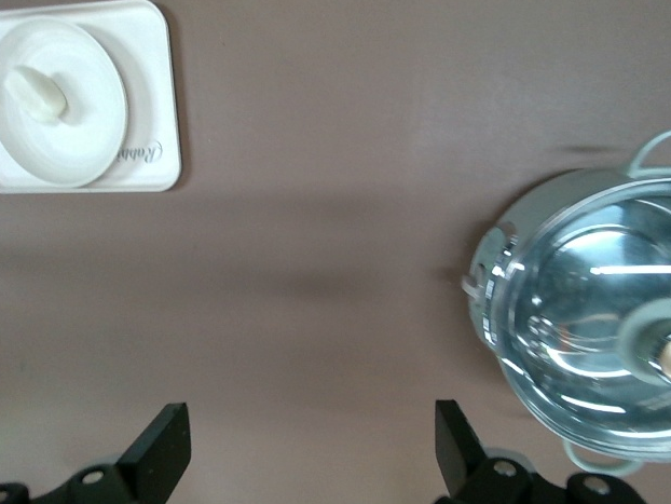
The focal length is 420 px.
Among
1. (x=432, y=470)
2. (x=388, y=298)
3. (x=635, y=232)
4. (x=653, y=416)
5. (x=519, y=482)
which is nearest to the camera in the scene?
(x=519, y=482)

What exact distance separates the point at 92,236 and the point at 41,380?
0.268 meters

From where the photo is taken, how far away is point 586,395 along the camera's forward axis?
39.5 cm

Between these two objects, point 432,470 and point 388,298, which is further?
point 432,470

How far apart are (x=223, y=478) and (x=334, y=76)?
0.579 meters

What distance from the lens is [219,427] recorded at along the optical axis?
1.965ft

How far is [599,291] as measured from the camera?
0.420 m

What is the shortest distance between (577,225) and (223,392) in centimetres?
48.8

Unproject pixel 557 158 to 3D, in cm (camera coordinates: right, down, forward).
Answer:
(23.3, -9.9, 43.5)

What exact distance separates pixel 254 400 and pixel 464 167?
411 millimetres

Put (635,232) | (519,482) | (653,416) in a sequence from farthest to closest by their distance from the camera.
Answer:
1. (635,232)
2. (653,416)
3. (519,482)

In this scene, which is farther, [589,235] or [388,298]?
[388,298]

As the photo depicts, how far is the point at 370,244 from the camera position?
49.6cm

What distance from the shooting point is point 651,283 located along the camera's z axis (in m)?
0.407

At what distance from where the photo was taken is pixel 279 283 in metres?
0.532

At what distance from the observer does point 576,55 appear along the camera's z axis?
1.352ft

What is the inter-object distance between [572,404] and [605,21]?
1.208 feet

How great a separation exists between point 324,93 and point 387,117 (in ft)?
0.252

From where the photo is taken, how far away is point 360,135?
1.549 feet

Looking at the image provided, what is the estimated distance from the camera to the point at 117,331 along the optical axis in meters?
0.600

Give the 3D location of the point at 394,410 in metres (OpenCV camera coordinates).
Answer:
(0.076, 0.205, 0.536)

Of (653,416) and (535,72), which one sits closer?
(653,416)

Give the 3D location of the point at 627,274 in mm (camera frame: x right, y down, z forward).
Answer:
(293, 23, 412)
